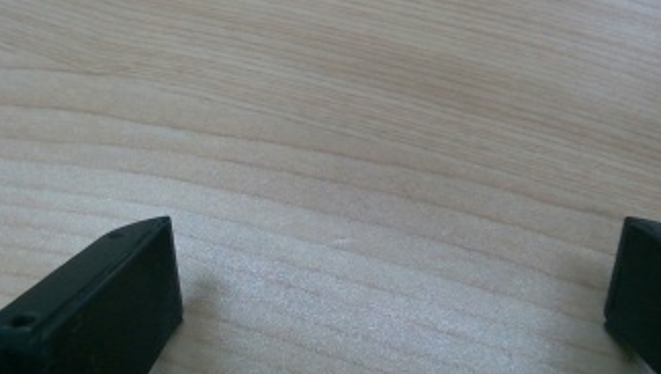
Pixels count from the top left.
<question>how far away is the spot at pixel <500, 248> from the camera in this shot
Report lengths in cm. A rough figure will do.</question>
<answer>approx. 10 cm</answer>
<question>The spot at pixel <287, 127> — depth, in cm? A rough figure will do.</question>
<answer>approx. 12 cm</answer>
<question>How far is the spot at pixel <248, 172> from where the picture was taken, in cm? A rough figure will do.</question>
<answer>approx. 12 cm</answer>
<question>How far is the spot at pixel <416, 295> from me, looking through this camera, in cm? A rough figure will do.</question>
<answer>approx. 10 cm</answer>
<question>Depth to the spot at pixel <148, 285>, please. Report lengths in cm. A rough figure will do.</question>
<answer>approx. 7 cm</answer>
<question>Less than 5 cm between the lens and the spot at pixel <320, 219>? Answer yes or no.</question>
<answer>no</answer>
